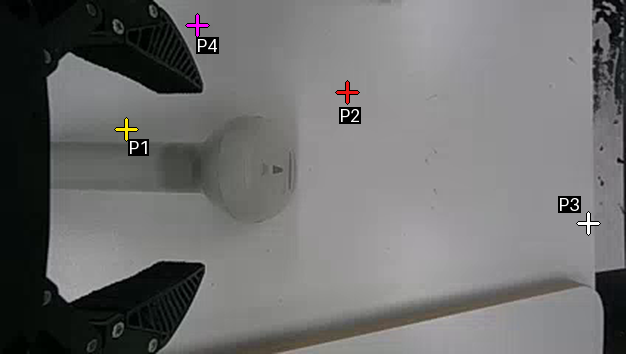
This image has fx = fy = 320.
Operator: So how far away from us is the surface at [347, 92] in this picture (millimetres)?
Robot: 275mm
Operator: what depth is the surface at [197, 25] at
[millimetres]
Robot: 238mm
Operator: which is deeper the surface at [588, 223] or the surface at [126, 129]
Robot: the surface at [588, 223]
